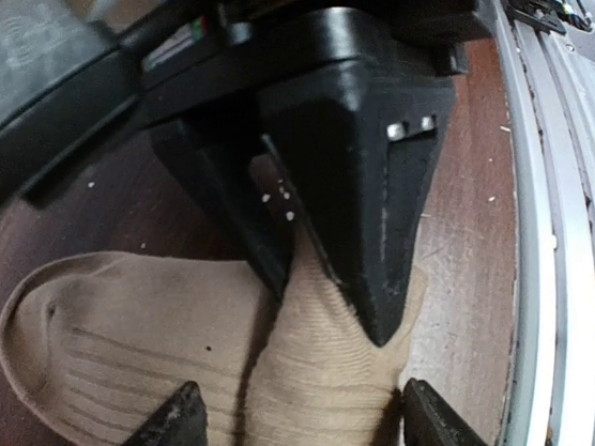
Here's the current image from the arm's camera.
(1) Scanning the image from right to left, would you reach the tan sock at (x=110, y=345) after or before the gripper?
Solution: after
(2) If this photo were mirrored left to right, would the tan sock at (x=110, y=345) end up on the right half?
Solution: yes
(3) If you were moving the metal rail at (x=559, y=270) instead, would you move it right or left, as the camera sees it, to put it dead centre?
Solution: left
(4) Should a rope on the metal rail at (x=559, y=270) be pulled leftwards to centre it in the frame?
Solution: yes
